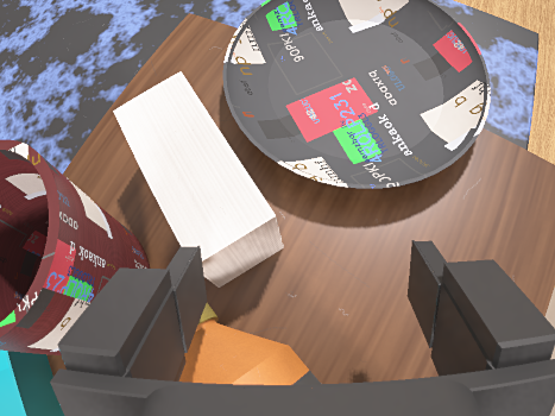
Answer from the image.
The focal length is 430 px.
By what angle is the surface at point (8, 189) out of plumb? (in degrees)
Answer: 0
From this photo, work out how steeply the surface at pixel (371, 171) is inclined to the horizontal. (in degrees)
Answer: 34
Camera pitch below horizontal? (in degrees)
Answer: 69
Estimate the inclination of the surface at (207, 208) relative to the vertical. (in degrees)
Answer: 90
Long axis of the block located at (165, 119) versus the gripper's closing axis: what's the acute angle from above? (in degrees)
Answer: 58
